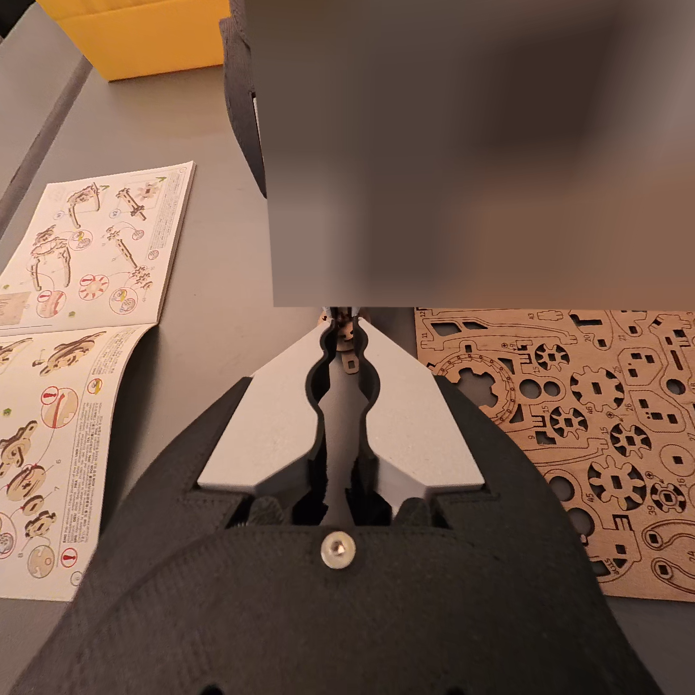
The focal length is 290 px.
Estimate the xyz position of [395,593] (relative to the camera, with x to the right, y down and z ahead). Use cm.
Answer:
(0.7, 3.8, 4.5)

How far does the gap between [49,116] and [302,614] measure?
19.69 inches

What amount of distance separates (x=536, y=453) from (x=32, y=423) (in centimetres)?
26.5

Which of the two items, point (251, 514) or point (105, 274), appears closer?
point (251, 514)

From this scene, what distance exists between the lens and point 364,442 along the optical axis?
74mm

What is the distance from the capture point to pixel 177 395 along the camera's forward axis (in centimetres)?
17.4

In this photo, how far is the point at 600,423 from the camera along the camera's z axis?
0.138m

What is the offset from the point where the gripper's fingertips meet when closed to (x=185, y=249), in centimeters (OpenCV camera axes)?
(-12.0, -5.8, 6.4)

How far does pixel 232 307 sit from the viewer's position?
0.632ft

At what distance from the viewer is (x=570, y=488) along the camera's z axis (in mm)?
132

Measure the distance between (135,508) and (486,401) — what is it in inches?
5.77

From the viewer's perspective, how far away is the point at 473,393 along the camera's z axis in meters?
0.153

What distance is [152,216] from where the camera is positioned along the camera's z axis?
0.232 m

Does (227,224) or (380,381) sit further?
(227,224)

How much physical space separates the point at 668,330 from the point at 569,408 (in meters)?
0.068

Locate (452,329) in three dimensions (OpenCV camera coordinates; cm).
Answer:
(6.0, -1.0, 16.7)

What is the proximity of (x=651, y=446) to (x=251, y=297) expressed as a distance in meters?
0.224

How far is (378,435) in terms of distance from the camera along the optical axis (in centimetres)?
7.5

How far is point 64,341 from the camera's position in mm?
185

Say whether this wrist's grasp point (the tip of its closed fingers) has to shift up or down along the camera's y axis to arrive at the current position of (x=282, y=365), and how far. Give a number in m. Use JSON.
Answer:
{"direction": "down", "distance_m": 0.021}

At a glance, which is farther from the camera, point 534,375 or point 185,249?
point 185,249

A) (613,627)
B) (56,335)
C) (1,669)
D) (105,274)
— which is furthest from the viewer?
(105,274)

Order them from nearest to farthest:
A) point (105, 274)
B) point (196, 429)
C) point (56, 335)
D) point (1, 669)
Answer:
1. point (196, 429)
2. point (1, 669)
3. point (56, 335)
4. point (105, 274)

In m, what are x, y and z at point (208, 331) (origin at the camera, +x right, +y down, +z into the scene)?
(-0.090, -0.011, 0.188)

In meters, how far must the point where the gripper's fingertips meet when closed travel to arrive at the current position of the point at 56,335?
0.197

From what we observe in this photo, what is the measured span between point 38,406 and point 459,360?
0.773 feet

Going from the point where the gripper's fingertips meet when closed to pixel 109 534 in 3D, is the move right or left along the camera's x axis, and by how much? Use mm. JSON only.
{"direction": "left", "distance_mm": 45}
